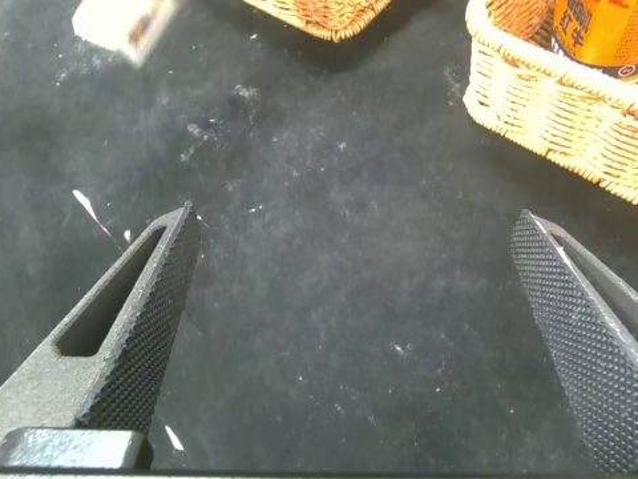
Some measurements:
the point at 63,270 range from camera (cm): 32.3
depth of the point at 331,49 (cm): 34.5
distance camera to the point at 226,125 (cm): 34.0
